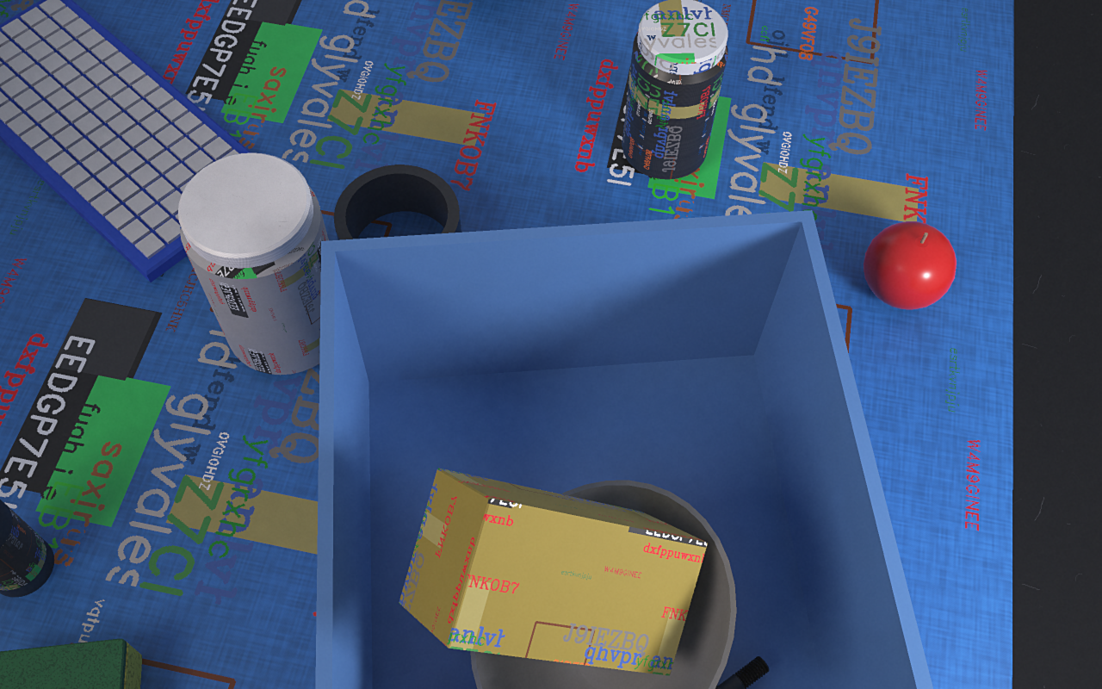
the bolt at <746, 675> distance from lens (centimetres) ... 70.2
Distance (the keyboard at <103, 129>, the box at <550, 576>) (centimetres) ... 59.0
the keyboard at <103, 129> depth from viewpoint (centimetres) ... 91.0
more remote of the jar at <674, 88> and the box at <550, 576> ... jar
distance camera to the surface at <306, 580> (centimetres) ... 74.5
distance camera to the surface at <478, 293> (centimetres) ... 72.6
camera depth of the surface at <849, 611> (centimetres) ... 64.8
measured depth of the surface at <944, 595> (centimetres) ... 74.8
